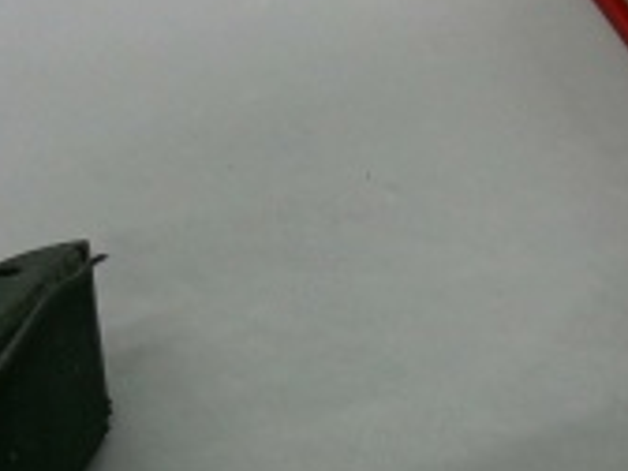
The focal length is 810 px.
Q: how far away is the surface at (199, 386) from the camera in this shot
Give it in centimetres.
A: 10.5 centimetres.
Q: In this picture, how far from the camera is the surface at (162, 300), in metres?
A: 0.110 metres.
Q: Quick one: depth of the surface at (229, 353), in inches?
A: 4.2 inches.
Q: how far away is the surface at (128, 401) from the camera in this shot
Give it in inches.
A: 4.1 inches.
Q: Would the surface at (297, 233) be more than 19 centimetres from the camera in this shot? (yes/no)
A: No.
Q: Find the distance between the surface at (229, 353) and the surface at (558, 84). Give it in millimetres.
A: 64 millimetres.
